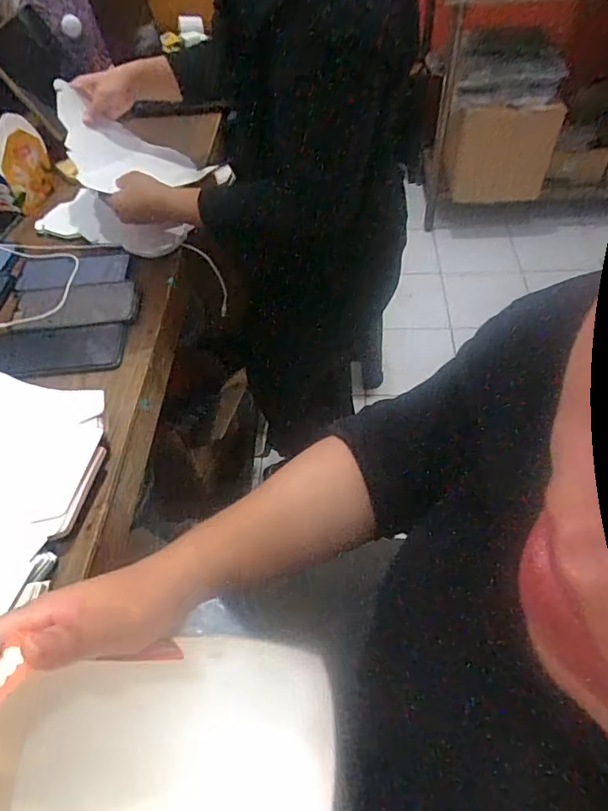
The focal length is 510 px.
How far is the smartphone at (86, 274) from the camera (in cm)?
73.9
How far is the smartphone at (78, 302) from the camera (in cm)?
68.3
